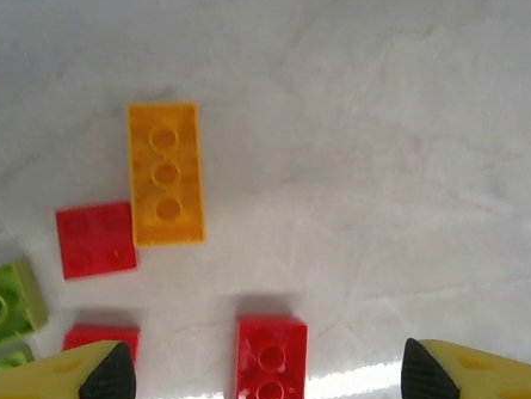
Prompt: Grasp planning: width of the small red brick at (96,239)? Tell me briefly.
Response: It measures about 3.0cm.

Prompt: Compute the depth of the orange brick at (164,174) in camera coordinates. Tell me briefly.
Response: It's 21.1cm away.

